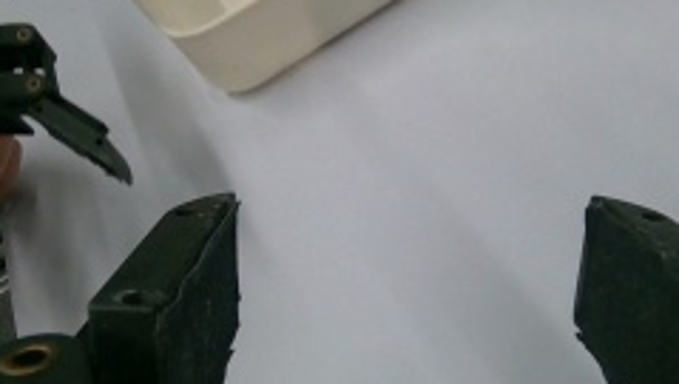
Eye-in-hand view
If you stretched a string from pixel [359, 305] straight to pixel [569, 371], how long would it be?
Roughly 0.076 meters in a straight line.

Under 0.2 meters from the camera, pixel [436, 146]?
no

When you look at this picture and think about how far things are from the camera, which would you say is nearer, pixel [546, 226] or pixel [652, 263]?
That's pixel [652, 263].

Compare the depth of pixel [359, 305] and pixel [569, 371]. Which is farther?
Pixel [359, 305] is further.

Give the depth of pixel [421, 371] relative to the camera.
Roughly 0.206 meters.

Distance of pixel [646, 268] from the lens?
Maybe 0.082 meters.

